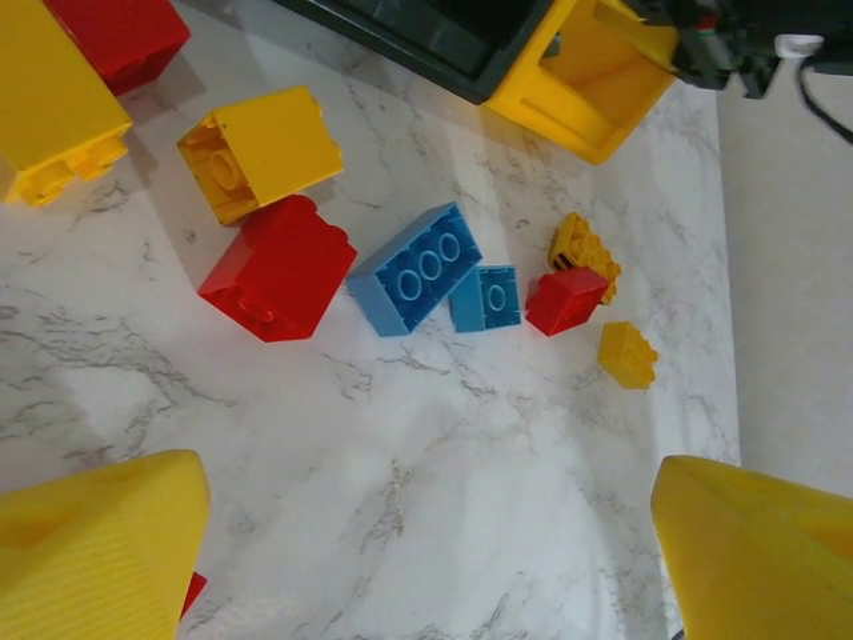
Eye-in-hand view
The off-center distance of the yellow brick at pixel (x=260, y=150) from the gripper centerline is 0.055 meters to the left.
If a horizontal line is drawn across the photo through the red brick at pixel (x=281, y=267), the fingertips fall below it.
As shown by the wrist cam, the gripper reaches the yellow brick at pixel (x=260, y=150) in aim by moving up.
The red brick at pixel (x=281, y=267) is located 0.099 meters from the end effector's fingertips.
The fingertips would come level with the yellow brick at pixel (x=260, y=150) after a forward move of 0.102 meters.
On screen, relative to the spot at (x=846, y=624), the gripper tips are higher.
